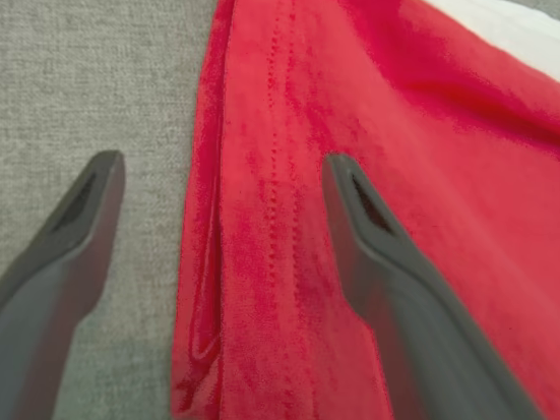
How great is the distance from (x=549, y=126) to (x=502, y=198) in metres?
0.03

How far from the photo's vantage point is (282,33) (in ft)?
0.45

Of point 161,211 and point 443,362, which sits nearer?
point 443,362

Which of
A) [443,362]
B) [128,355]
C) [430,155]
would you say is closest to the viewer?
[443,362]

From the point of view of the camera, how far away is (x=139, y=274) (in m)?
0.11

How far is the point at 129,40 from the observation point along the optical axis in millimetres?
129

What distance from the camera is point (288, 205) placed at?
0.414 feet

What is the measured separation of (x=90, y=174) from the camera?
0.09 meters

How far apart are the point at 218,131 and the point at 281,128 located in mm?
17

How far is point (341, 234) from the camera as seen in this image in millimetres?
95

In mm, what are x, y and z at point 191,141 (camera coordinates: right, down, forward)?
(-23, -18, 127)

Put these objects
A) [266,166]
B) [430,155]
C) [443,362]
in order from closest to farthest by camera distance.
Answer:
[443,362] < [266,166] < [430,155]

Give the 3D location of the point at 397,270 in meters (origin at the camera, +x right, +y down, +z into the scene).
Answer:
(0.018, 0.009, 0.083)

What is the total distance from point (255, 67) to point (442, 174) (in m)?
0.06

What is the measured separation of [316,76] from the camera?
138 millimetres

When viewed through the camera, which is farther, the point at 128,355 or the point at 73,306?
the point at 128,355

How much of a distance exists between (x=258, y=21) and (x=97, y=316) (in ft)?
0.29

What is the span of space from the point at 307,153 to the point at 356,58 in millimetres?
35

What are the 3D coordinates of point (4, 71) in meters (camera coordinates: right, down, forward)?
(-0.068, -0.034, 0.112)

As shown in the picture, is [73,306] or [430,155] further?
[430,155]

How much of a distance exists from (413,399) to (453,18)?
11.7 centimetres

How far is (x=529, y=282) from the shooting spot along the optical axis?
13.9 cm

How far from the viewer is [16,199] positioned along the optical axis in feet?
0.34
